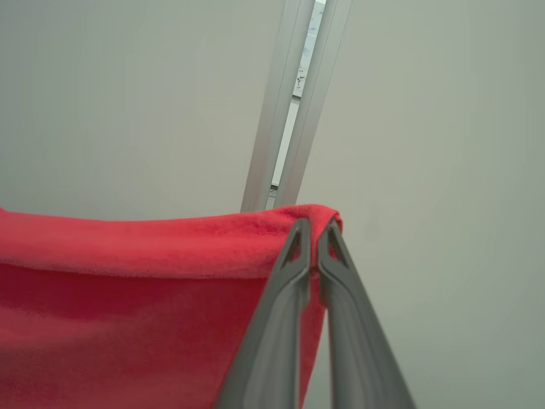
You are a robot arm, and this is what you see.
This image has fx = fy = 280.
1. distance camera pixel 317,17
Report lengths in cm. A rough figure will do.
38 cm or so.
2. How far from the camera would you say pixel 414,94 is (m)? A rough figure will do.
The camera is 0.39 m from pixel 414,94.
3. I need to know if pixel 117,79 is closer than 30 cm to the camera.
No.
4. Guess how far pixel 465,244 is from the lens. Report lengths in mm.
413 mm, roughly.
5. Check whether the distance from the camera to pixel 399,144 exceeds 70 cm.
No.
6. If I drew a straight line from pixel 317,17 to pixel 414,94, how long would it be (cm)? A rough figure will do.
Best guess: 17 cm.
